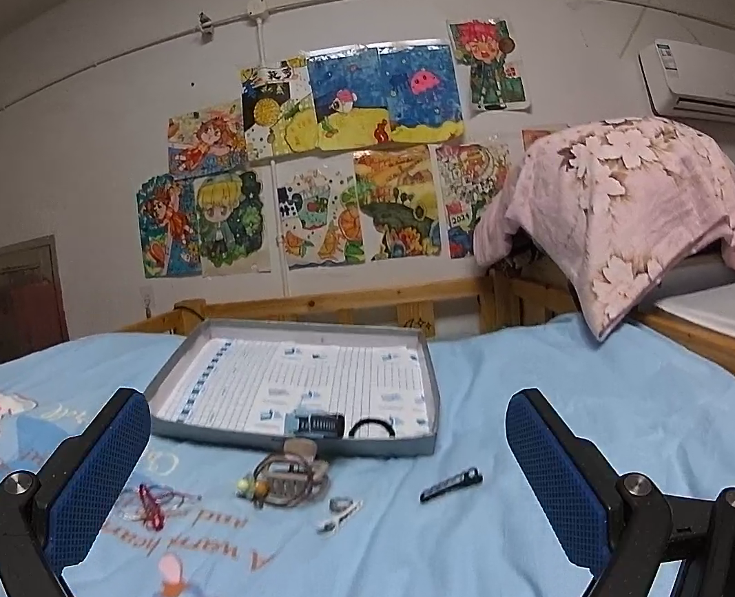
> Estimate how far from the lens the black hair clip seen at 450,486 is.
0.338 m
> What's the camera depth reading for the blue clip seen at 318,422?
0.410 m
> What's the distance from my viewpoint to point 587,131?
0.705 m
